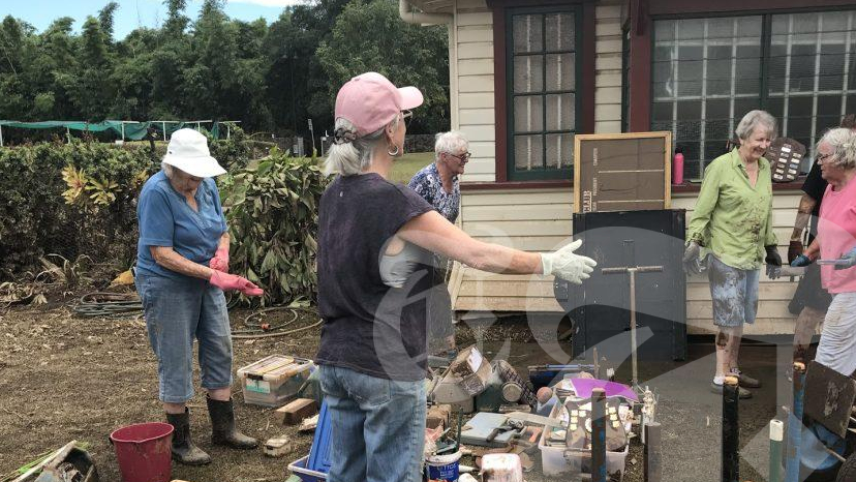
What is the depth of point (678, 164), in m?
7.316
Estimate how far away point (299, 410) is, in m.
5.684
